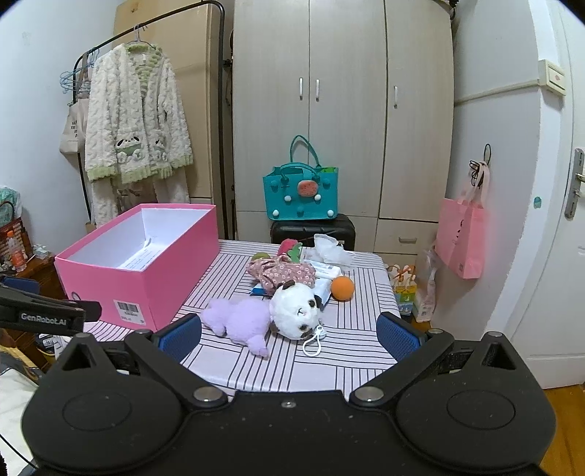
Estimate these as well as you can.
Comparing the white panda plush at pixel <296, 311> and the teal bag at pixel <301, 198>, the more distant object is the teal bag.
By my estimate, the orange ball at pixel <343, 288> is 437 mm from the camera.
Taking depth into account, the open pink box at pixel <146, 278> and the purple plush at pixel <241, 322> are 138 mm apart.
From the viewpoint of this photo, the floral cloth at pixel <282, 271> is 416 mm away.
The fluffy robe at pixel <137, 117> lies at roughly 917 mm from the camera.
Between the point at <475, 181> and the purple plush at pixel <241, 322>, the more distant from the lens is the point at <475, 181>.
The range from the camera to the pink bag at pixel <461, 238> is 873 mm.
